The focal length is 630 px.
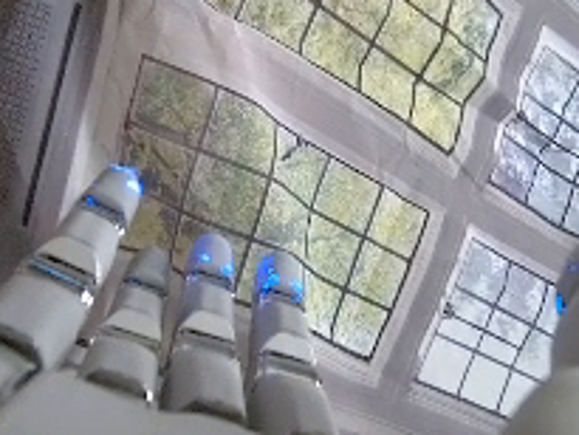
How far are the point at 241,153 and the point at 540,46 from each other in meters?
0.39

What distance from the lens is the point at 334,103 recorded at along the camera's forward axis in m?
0.62

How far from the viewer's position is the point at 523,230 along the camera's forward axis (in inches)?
29.74

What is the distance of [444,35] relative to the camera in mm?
680

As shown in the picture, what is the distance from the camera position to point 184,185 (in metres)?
0.56

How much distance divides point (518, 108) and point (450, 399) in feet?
1.05

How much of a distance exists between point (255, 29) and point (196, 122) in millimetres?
99

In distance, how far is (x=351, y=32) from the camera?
62.9 centimetres

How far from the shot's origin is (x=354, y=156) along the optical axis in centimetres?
64.0

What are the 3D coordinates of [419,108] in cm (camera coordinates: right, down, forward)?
(13.6, -10.4, 67.4)

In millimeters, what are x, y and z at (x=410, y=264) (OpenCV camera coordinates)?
(131, 49, 684)

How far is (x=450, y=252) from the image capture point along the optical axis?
0.71m

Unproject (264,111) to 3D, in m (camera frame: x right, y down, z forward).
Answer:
(-0.024, -0.088, 0.581)

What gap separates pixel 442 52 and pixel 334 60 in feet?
0.43

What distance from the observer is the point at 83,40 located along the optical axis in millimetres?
559

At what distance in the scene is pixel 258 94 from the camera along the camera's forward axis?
579mm

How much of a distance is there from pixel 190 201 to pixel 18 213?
156 mm

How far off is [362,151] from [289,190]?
9.7 cm
